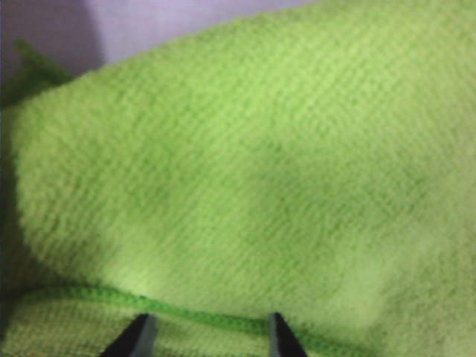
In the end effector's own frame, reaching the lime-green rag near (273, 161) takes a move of 1.7 cm right, 4.1 cm up and 1.4 cm forward.
